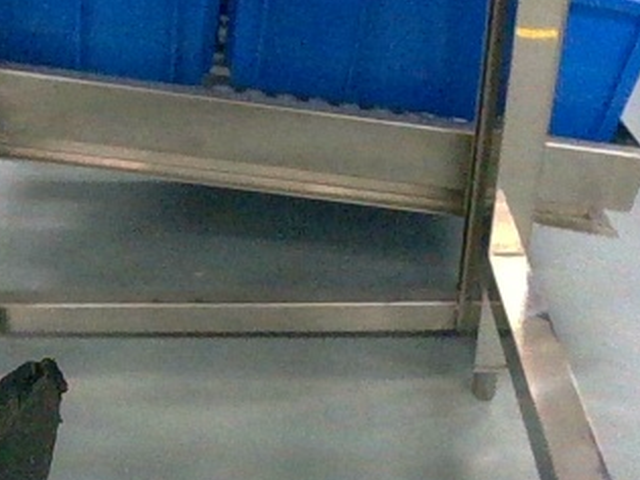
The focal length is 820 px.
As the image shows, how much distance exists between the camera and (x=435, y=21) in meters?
0.848

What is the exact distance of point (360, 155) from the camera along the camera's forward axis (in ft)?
2.886

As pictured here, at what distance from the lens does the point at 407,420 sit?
0.889 m

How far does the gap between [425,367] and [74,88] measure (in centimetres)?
49.9

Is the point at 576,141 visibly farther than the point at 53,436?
Yes

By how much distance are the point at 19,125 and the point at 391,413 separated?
50.3 centimetres

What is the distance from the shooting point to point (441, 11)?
84.0 centimetres

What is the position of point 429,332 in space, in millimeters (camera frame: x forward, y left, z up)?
(1002, -133, -112)

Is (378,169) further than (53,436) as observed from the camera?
Yes

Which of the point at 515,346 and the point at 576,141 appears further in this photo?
the point at 576,141

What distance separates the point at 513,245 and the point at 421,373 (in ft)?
0.756

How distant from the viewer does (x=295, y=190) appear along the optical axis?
0.903 meters

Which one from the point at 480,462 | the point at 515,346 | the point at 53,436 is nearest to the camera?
the point at 53,436

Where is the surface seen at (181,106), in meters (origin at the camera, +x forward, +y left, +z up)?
(0.839, 0.143, 0.139)

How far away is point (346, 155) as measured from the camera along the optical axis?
879mm

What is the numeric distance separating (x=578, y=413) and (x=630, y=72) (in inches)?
16.72

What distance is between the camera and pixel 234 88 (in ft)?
2.908

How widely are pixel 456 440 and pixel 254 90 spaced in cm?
42.9

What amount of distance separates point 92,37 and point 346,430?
49.3 centimetres

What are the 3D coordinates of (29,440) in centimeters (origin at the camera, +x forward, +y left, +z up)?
(9.6, 3.4, -2.3)

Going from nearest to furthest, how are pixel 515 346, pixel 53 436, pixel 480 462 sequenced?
pixel 53 436
pixel 515 346
pixel 480 462

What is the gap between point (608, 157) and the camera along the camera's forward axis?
0.869 m

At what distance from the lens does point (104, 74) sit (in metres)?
0.856
